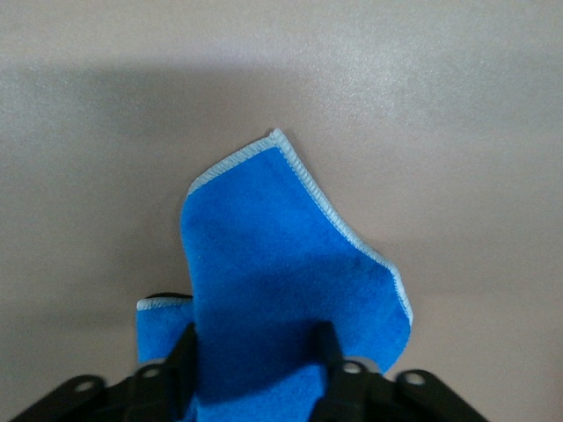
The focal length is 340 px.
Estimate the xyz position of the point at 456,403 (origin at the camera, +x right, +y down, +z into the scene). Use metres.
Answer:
(0.048, 0.053, 0.094)

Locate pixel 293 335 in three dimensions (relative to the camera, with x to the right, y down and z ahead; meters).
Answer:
(0.005, 0.057, 0.157)

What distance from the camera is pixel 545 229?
0.621 feet

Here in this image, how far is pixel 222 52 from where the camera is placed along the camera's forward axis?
0.153 metres

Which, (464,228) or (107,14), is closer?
(107,14)

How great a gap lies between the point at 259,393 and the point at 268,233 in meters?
0.071

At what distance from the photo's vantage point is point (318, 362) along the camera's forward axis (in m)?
0.154

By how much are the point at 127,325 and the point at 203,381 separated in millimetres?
81

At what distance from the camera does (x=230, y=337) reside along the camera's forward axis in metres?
0.151

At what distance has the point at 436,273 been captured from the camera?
19.5cm

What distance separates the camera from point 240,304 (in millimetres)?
157

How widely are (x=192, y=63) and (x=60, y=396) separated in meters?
0.136

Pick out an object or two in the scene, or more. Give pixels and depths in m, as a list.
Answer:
- cloth (281,273): 0.164 m

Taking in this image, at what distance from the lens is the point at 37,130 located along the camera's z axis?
0.526 feet

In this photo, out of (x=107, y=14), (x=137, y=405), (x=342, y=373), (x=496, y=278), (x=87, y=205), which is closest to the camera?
(x=137, y=405)

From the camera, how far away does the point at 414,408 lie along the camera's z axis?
0.317ft

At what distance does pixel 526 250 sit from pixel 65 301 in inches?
10.40

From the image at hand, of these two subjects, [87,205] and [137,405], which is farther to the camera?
[87,205]
